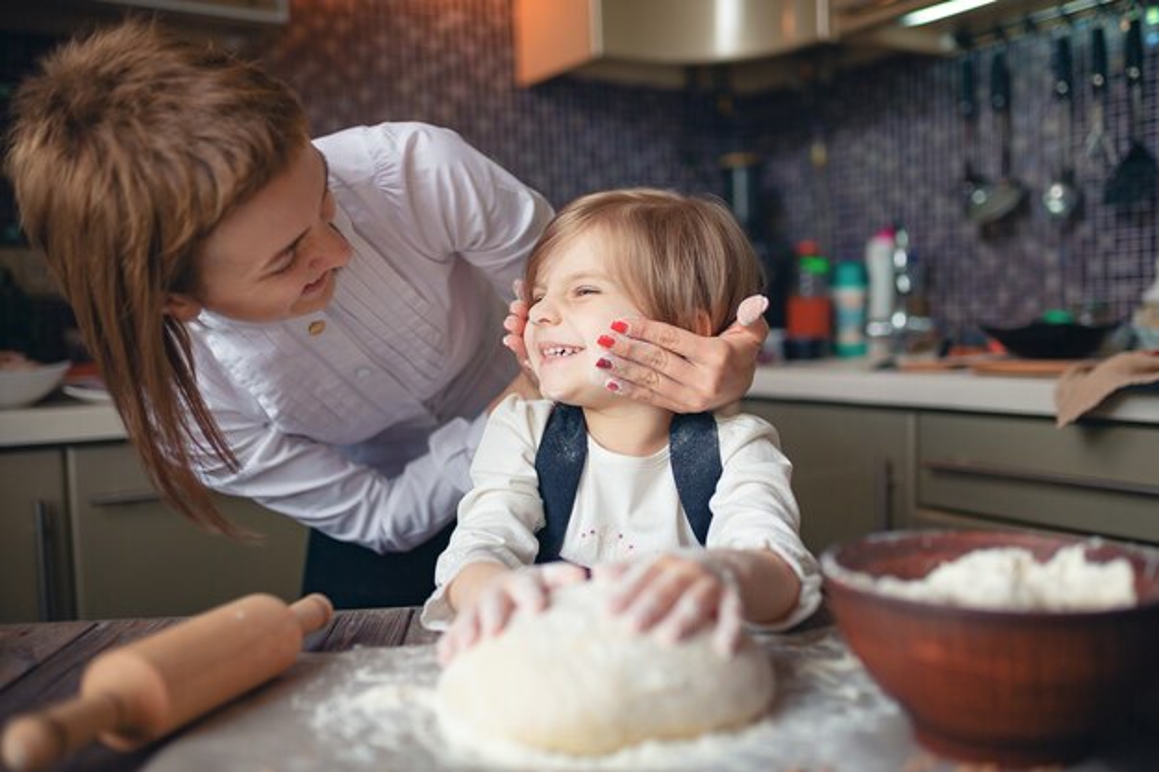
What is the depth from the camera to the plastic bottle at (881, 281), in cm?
244.9
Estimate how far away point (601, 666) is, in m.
0.583
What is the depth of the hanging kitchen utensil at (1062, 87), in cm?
213.3
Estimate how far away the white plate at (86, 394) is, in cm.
182.6
